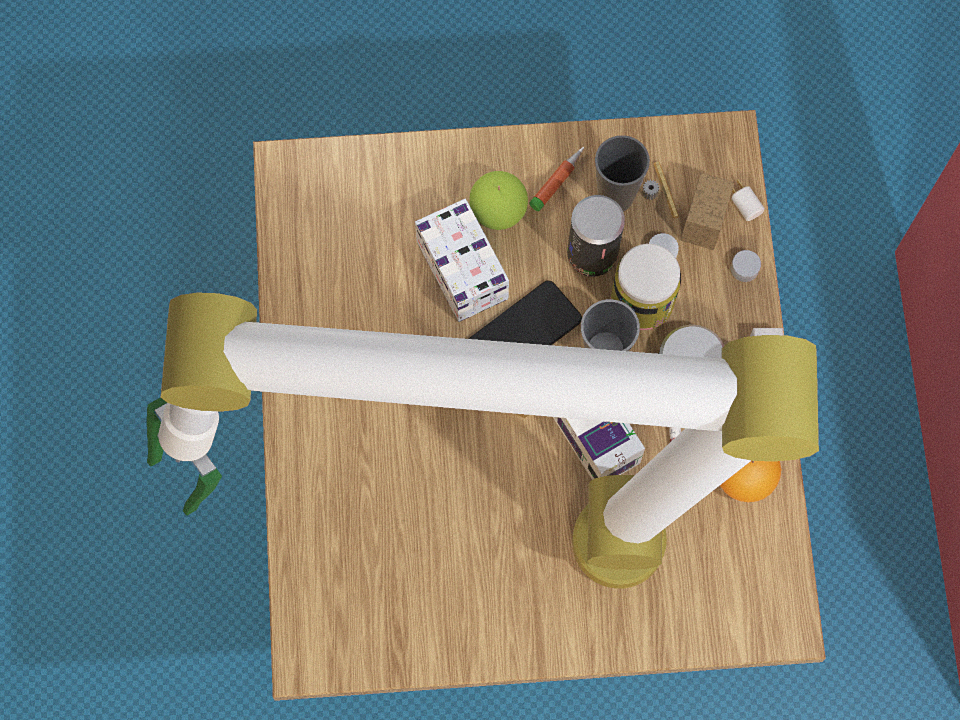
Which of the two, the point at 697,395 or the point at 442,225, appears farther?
the point at 442,225

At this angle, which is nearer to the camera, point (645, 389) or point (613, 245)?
point (645, 389)

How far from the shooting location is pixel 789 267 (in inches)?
119.53

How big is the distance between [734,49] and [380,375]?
1.620 metres

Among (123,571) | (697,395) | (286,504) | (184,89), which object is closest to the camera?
(697,395)

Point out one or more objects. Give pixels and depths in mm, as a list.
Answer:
- cup (610, 326): 2340 mm
- jar (648, 283): 2266 mm

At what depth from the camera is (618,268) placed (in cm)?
229.1

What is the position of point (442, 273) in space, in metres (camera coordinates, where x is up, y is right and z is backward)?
(0.109, -0.047, -2.310)

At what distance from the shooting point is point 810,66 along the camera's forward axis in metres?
3.150

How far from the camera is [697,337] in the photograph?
232.2 cm

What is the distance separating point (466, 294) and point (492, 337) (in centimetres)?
7.9

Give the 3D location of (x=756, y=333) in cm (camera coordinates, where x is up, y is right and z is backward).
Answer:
(3.3, 34.9, -232.1)

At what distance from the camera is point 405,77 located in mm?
3142

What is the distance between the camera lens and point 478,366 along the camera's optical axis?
1.708m

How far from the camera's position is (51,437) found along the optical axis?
9.659 feet

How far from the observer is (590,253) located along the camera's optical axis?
7.557ft

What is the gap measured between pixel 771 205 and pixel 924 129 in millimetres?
300

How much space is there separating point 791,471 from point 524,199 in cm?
48.3
